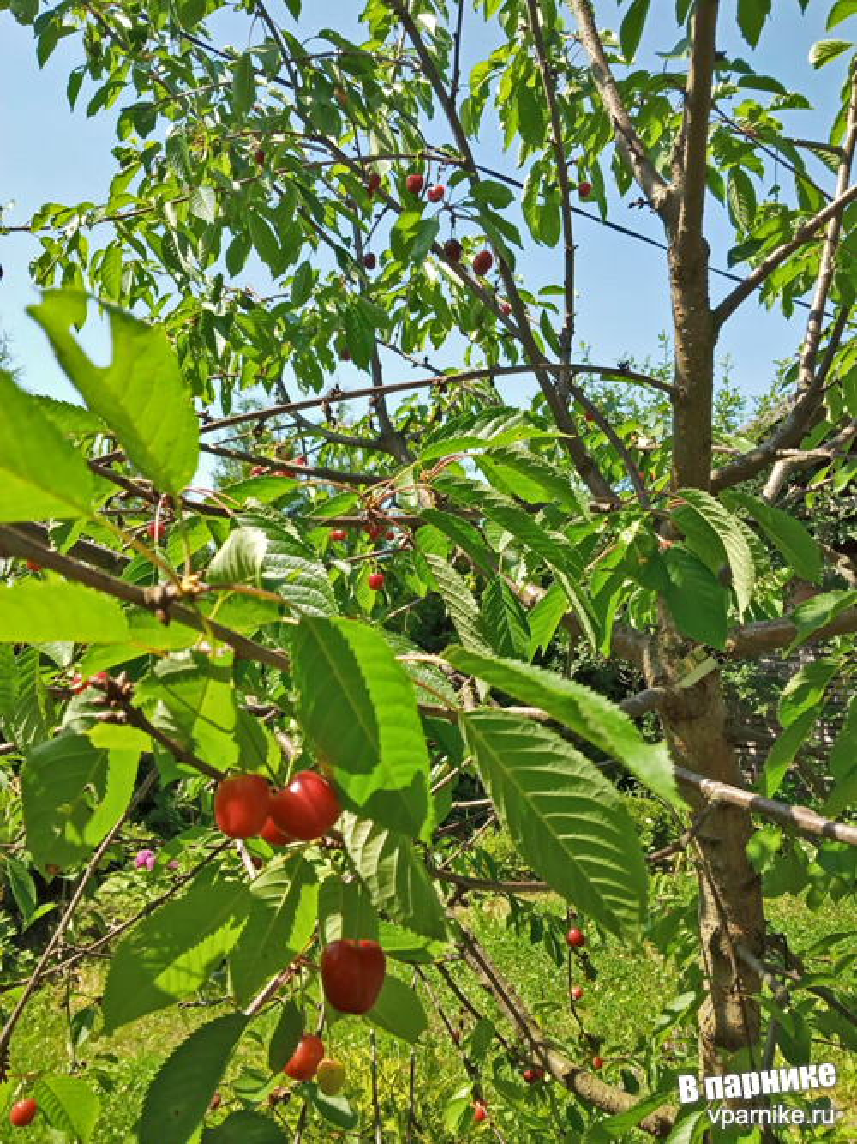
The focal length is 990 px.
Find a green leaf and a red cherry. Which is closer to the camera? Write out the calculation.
Green leaf: at (563, 818), depth ≈ 28.3 cm
Red cherry: at (352, 975), depth ≈ 33.7 cm
Compare the depths: 28.3 < 33.7
Answer: green leaf
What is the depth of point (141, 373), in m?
0.26
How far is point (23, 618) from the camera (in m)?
0.26
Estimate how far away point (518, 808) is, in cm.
28.6
